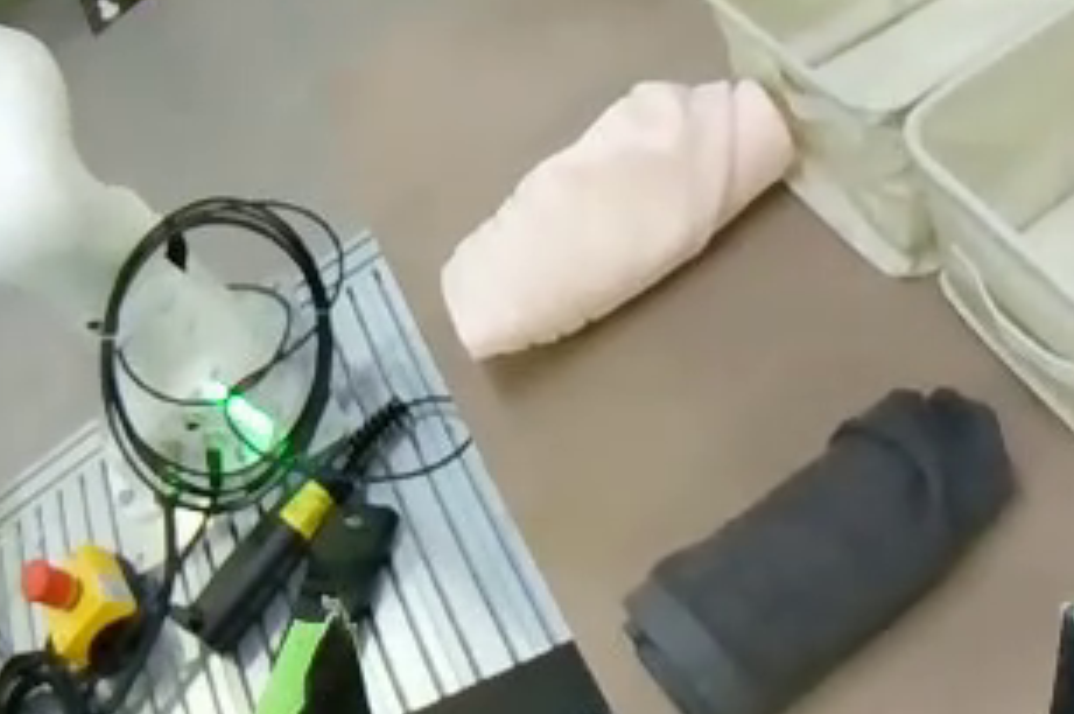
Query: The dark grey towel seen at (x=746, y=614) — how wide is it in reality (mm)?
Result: 85 mm
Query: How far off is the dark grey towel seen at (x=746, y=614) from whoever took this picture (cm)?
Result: 57.1 cm
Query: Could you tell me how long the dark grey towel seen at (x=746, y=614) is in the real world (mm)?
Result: 209 mm
